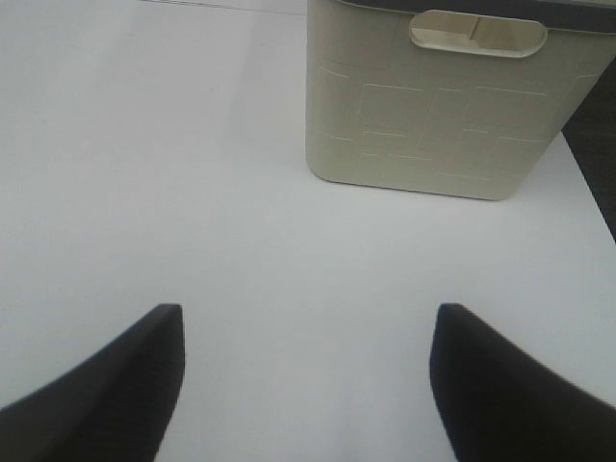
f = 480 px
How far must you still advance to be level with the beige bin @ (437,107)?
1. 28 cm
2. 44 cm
1
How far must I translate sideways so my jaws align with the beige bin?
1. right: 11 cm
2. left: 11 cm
1
